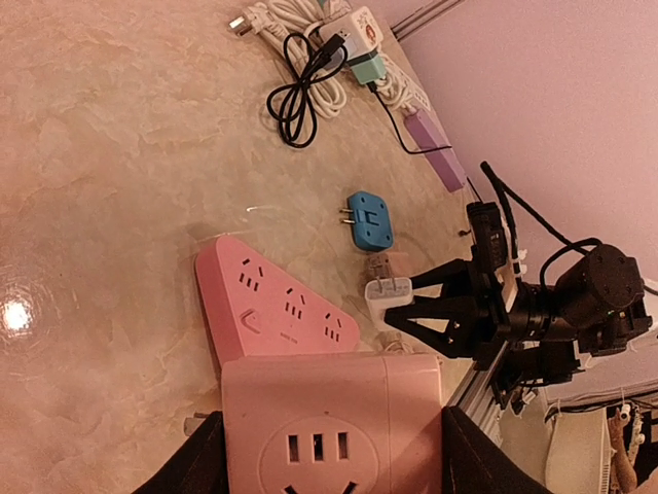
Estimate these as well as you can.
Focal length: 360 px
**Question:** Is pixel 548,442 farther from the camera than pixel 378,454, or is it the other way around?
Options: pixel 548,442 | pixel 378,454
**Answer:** pixel 548,442

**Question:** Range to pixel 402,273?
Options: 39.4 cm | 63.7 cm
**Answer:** 39.4 cm

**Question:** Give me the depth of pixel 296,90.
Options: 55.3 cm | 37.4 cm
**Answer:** 37.4 cm

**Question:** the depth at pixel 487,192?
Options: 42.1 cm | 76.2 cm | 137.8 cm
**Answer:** 76.2 cm

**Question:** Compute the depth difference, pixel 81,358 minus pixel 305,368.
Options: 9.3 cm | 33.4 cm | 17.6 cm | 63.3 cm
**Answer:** 9.3 cm

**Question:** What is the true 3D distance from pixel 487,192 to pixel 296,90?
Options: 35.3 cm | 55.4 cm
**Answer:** 55.4 cm

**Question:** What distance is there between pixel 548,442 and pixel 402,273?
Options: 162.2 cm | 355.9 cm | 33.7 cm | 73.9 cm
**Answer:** 73.9 cm

